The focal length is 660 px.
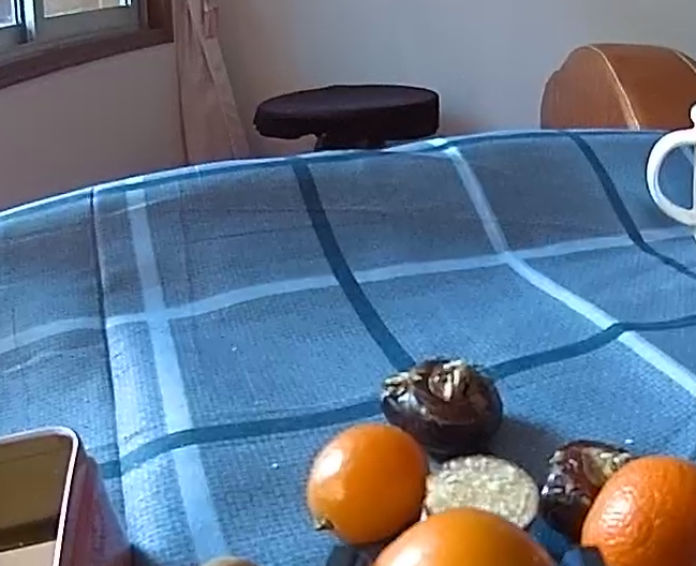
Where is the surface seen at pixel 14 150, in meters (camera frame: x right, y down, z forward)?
(-0.853, -0.362, 1.500)

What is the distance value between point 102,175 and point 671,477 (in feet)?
6.502

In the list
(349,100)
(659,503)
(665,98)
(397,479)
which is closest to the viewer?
(659,503)

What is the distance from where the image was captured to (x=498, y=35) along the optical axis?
2309 mm

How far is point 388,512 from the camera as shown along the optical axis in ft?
0.622

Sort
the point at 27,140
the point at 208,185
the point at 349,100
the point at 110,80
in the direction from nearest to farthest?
the point at 208,185, the point at 27,140, the point at 110,80, the point at 349,100

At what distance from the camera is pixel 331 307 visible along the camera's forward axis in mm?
341

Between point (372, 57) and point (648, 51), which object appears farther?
point (372, 57)

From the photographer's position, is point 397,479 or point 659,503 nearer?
point 659,503

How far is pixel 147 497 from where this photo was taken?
8.77 inches

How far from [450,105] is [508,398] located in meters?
2.331

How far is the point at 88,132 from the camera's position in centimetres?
181.8

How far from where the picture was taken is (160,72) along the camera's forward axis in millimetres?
2182

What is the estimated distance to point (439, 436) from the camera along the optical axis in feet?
0.751

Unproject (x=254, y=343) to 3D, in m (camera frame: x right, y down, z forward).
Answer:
(-0.046, 0.029, 0.319)

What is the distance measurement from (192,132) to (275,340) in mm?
2197

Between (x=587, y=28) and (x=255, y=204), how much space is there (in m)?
2.238

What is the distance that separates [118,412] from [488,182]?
0.899 feet

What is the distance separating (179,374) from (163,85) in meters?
2.153

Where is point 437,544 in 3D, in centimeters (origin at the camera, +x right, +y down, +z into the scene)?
(1.4, 4.3, 10.1)

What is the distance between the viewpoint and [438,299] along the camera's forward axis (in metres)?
0.351

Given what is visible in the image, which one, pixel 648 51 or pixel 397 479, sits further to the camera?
pixel 648 51

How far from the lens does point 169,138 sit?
2292 millimetres
